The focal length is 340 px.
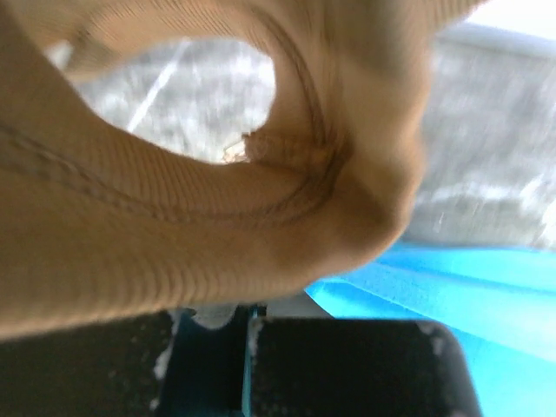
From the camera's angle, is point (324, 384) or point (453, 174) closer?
point (324, 384)

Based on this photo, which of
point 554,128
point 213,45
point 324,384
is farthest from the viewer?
point 213,45

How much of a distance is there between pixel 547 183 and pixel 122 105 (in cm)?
24.3

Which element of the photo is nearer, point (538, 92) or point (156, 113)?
point (538, 92)

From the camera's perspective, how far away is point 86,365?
0.101ft

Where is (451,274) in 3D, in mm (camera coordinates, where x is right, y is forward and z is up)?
(93, 180, -34)

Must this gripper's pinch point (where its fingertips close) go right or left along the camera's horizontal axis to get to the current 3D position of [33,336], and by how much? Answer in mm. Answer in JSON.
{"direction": "left", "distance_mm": 18}

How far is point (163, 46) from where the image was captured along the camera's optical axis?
0.207 meters

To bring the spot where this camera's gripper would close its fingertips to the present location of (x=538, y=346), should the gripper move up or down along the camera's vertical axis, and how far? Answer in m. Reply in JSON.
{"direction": "down", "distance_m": 0.052}

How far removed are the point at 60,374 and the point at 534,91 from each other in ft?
0.693

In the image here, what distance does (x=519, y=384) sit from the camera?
0.183 m

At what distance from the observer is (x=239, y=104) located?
19.8 centimetres

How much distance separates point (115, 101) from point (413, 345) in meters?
0.233

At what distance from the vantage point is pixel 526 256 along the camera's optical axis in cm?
17.1

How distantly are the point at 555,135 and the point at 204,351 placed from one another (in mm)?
195

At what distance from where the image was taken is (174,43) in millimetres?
205

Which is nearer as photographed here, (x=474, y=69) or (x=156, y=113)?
(x=474, y=69)

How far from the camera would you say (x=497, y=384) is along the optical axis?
185mm

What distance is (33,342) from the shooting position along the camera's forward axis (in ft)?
0.105

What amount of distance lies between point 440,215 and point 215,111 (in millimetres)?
138

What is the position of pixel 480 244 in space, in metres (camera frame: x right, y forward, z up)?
(0.105, 0.174, -0.017)

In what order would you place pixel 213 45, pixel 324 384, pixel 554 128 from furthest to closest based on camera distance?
pixel 213 45
pixel 554 128
pixel 324 384

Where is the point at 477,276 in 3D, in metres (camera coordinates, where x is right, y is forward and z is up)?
(0.105, 0.177, -0.035)

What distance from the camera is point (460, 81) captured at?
0.562 ft

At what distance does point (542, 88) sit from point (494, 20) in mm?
44

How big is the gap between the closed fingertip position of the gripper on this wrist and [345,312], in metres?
0.072

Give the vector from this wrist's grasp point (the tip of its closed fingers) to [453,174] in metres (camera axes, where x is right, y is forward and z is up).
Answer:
(0.097, 0.026, 0.037)
